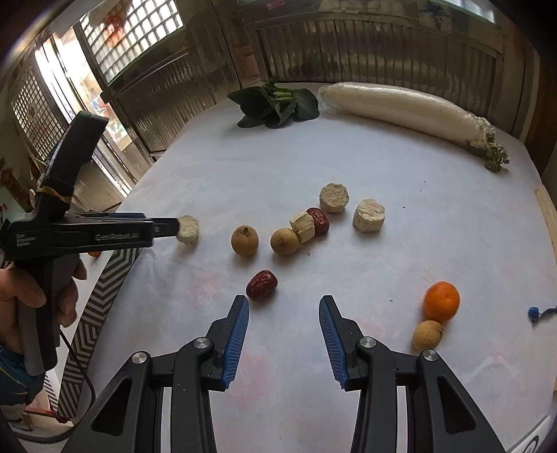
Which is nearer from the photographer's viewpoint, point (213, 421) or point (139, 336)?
point (213, 421)

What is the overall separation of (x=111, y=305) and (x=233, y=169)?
0.26m

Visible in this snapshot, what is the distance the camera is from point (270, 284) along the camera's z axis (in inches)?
6.70

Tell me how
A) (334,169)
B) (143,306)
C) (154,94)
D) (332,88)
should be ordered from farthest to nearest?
(154,94), (332,88), (334,169), (143,306)

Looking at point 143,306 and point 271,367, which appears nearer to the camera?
point 271,367

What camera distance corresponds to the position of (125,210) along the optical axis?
0.32 meters

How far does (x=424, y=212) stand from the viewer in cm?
18.8

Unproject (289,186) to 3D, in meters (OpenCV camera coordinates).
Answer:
(0.011, -0.070, 0.246)

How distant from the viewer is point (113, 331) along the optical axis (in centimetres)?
19.1

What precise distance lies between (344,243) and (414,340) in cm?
10.6

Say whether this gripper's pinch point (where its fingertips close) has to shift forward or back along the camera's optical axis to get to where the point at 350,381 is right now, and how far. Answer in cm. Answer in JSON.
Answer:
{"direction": "back", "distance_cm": 6.6}

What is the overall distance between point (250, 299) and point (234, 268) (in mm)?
38

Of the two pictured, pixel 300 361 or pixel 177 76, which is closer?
pixel 300 361

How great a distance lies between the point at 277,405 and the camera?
0.13m

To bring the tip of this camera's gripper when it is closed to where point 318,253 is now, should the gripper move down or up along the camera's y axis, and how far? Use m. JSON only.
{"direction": "up", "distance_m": 0.030}

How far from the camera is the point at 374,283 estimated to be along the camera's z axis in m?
0.17

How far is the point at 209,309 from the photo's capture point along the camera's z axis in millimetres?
185

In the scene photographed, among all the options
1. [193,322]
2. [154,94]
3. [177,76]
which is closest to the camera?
[193,322]

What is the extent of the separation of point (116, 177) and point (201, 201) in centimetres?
188.7

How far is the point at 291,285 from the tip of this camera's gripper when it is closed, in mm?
53

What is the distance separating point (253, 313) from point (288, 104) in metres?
0.36

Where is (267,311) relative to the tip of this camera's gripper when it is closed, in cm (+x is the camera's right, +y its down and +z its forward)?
(-1.2, 1.7, 4.4)

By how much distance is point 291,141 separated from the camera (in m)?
0.30

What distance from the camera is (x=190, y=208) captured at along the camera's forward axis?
0.876ft

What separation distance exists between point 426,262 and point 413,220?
49 millimetres

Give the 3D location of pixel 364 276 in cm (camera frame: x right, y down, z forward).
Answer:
(7.1, 2.5, 17.0)

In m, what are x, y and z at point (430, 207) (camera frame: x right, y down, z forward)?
(0.163, -0.043, 0.189)
